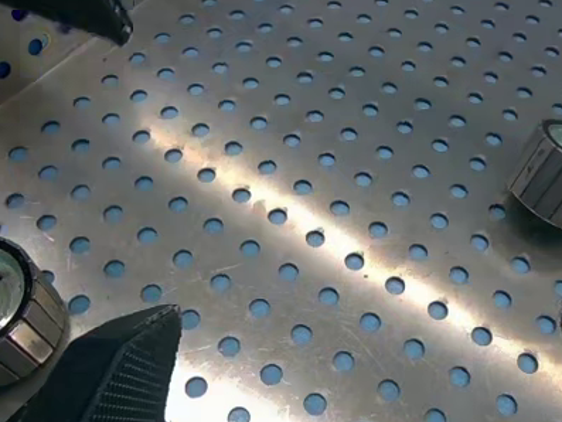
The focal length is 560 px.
Distance, the spot at pixel (67, 388) to the spot at pixel (213, 346) (cm)?
About 11.0 cm apart.
Which is nearer in depth, the spot at pixel (459, 351) or the spot at pixel (121, 401)?
Going with the spot at pixel (121, 401).
Is the spot at pixel (213, 346) further away from the camera than the spot at pixel (293, 55)?
No.
